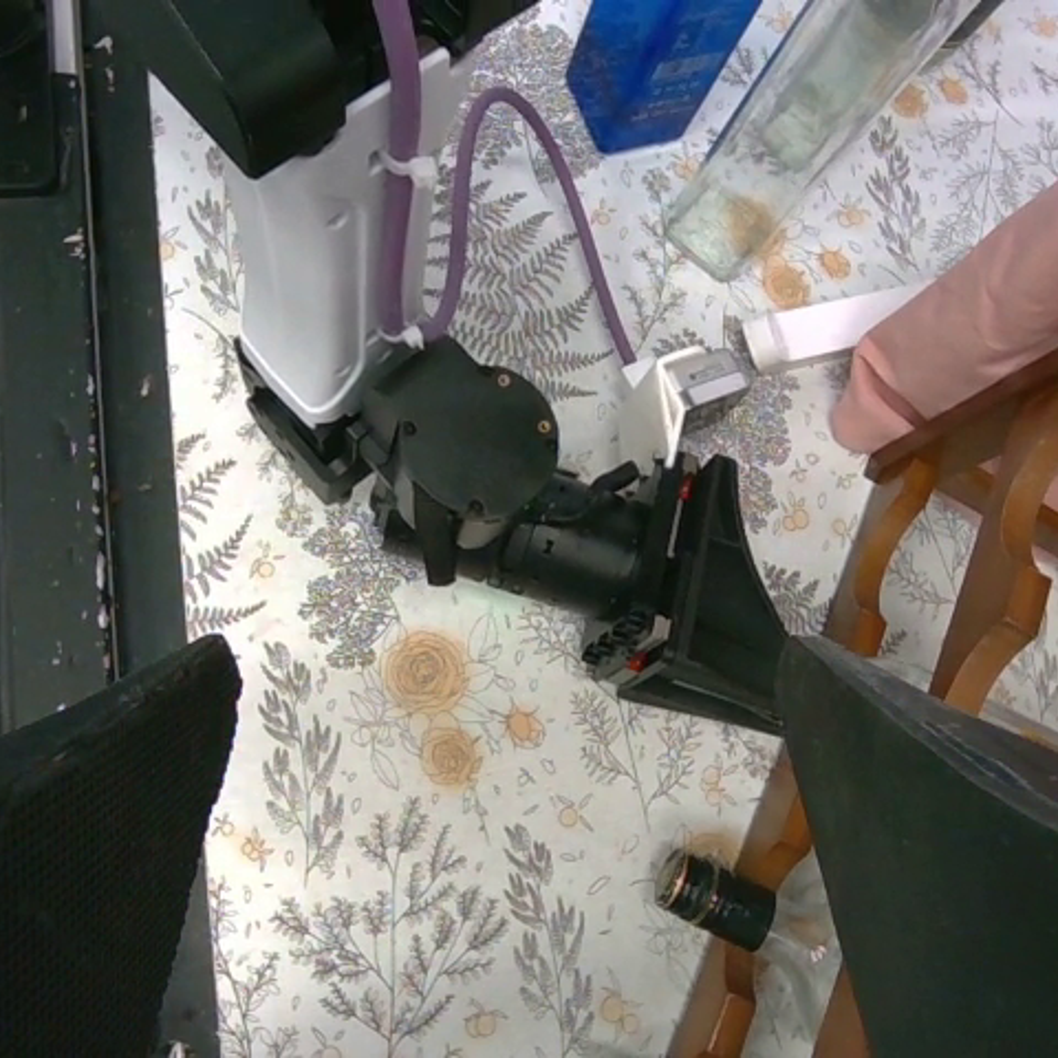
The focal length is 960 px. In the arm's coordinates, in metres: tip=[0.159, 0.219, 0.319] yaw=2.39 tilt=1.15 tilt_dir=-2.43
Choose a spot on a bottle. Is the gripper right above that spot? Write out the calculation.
Bottle: pixel (653, 49)
Where the gripper would land: (376, 752)
Offset right in the picture ~ 0.125 m
Offset up in the picture ~ 0.348 m
Picture right, in the arm's axes = (cos(yaw), sin(yaw)) = (cos(2.39), sin(2.39)) = (-0.731, 0.683)
Picture up, in the arm's axes = (-sin(yaw), cos(yaw)) = (-0.683, -0.731)
Move = offset right * picture right + offset up * picture up = 0.125 * (-0.731, 0.683) + 0.348 * (-0.683, -0.731) = (-0.329, -0.169) m
New position = tip + move = (0.159, 0.219) + (-0.329, -0.169) = (-0.170, 0.050) m
Length of the move = sqrt((-0.329)**2 + (-0.169)**2) = 0.370 m
Lined up (within 0.02 m)? 0.370 >= 0.02, so no
